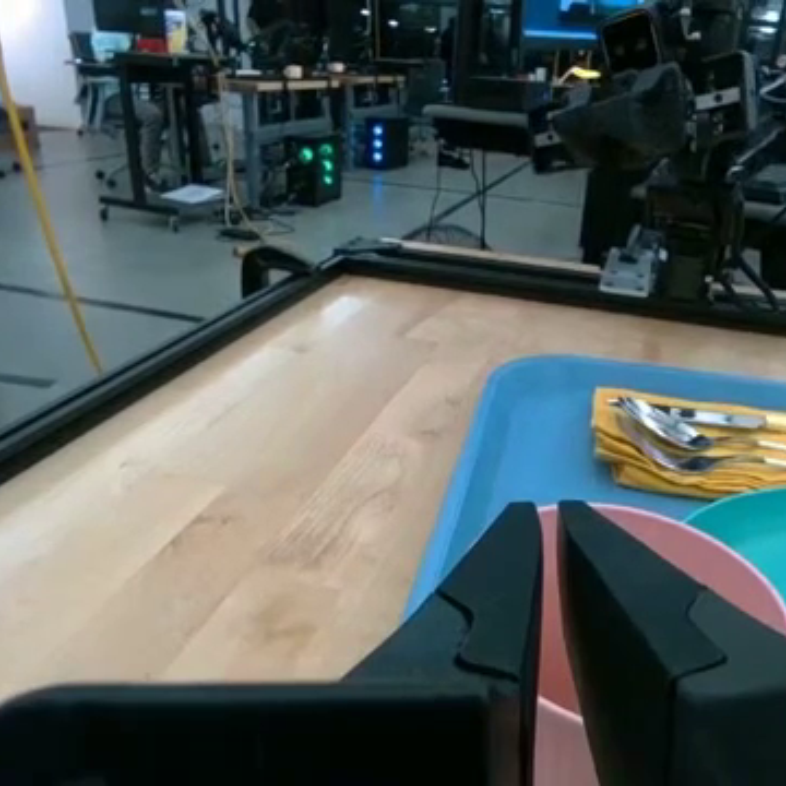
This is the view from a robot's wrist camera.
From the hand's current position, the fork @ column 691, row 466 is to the right.
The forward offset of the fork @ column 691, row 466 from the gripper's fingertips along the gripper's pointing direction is 0.293 m.
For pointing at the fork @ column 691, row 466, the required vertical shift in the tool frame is down.
